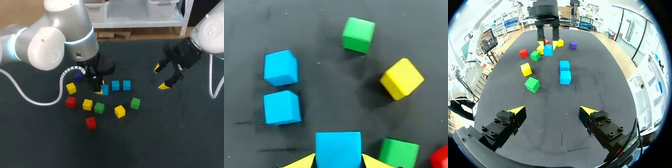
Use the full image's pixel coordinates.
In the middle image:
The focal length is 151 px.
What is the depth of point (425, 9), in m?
0.19
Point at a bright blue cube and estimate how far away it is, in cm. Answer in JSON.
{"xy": [338, 153], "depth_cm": 9.9}
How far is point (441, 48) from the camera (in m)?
0.18
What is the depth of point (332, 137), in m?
0.10
